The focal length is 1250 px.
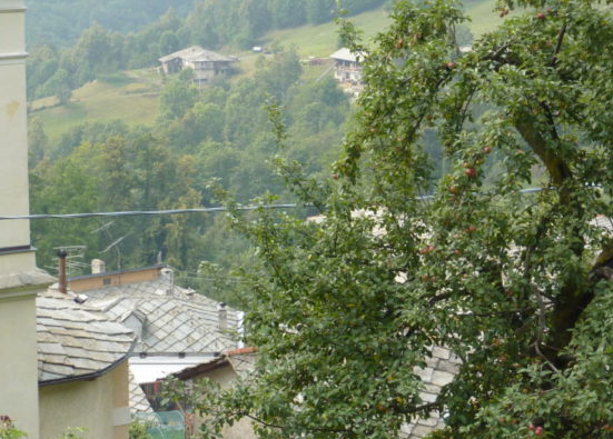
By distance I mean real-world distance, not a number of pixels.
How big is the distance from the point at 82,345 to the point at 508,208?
5.12 metres

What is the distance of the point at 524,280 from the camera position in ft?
25.6

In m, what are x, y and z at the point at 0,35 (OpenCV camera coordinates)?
(-2.52, -1.52, 10.18)

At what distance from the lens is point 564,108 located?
309 inches

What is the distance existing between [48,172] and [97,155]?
3.79 metres

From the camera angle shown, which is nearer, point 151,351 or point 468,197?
point 468,197

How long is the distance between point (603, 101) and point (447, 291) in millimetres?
1552

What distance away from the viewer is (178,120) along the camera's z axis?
7429 cm

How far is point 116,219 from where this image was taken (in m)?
54.8

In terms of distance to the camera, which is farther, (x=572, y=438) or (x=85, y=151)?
(x=85, y=151)

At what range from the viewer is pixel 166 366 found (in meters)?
32.6

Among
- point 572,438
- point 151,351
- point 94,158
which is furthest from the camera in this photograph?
point 94,158

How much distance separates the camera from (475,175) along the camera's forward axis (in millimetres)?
7925

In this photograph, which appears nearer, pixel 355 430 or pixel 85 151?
pixel 355 430

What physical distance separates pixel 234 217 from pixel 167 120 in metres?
69.1

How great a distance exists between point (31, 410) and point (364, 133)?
4.03 m

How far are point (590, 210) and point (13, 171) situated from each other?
4934mm

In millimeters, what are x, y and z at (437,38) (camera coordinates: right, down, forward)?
(886, -1226, 8481)

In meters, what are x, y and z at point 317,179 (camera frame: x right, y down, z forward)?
(0.08, -0.29, 9.07)

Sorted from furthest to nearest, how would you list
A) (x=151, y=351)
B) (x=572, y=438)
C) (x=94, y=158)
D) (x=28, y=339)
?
(x=94, y=158)
(x=151, y=351)
(x=28, y=339)
(x=572, y=438)

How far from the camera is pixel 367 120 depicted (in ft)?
28.1

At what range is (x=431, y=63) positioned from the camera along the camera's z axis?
8133mm

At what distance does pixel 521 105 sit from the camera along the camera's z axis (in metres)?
7.59
